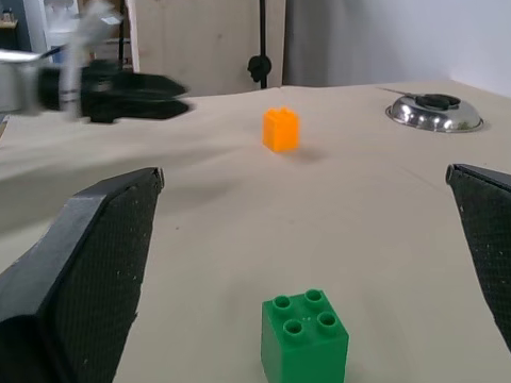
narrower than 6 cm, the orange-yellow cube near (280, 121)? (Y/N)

Y

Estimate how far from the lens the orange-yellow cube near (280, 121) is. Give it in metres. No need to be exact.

The depth is 0.49 m.

